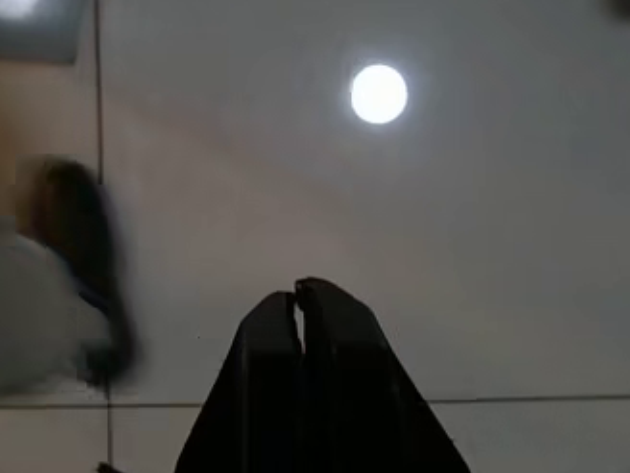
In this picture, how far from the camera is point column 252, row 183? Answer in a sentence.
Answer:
The depth is 66.4 cm.
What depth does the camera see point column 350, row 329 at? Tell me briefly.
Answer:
Approximately 9.1 cm.
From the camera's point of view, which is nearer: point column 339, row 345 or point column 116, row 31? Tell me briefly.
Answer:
point column 339, row 345
